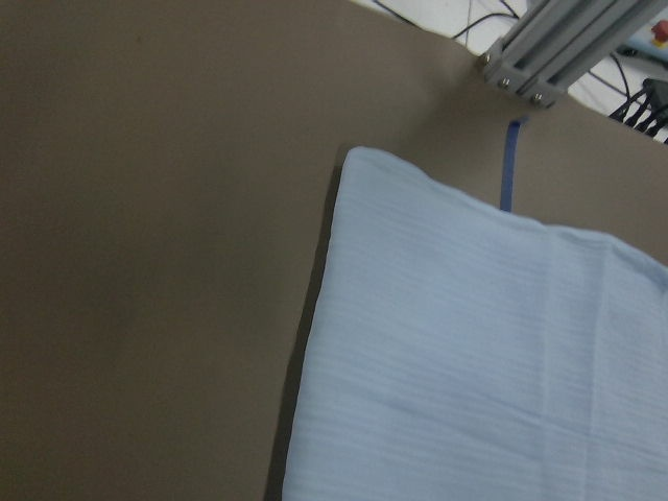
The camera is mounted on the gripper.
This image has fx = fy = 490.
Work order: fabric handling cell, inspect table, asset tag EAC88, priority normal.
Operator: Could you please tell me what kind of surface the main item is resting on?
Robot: A plain brown tabletop
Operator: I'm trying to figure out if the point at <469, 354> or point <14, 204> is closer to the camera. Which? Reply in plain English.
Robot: That's point <14, 204>.
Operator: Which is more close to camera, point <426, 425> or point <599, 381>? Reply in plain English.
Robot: Point <426, 425> is the nearer one.
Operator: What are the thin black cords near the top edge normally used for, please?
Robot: Carrying power or data
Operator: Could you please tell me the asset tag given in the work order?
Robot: EAC88
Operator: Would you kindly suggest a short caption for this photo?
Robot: Pale cloth laid on a brown table
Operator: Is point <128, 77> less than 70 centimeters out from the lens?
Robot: yep
